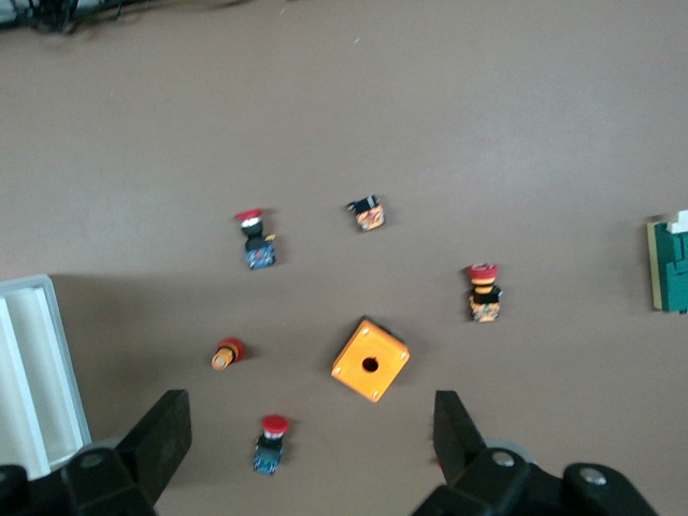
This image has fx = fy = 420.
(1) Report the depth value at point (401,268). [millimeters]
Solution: Somewhere near 584 millimeters.
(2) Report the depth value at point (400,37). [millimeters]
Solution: Somewhere near 543 millimeters.
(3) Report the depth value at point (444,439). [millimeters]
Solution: Somewhere near 134 millimeters.
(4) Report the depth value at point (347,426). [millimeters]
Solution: Somewhere near 619 millimeters.
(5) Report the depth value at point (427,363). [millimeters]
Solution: Somewhere near 601 millimeters.
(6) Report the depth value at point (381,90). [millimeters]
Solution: Somewhere near 553 millimeters.
